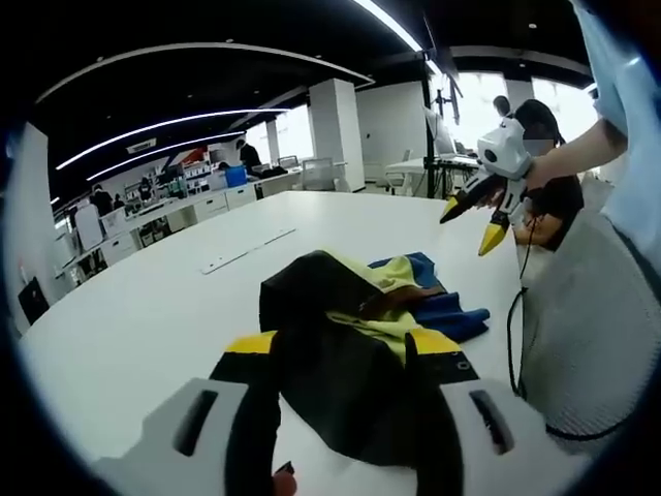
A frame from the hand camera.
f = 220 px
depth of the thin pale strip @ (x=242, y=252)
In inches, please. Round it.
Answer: 20
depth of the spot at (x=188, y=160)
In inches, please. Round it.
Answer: 197
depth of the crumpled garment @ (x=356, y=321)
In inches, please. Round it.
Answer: 9
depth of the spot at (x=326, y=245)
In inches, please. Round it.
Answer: 20
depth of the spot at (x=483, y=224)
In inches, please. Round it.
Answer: 20
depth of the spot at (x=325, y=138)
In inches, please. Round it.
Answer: 168
